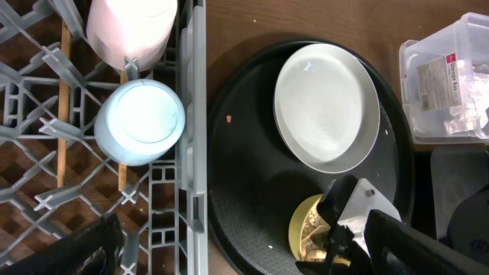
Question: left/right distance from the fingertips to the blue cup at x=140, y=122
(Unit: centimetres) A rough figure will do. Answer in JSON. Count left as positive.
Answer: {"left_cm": 8}

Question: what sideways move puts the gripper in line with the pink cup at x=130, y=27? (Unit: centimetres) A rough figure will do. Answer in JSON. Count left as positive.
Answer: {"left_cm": 9}

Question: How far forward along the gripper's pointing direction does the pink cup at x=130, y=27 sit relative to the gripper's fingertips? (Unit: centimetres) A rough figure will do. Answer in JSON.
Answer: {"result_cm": 14}

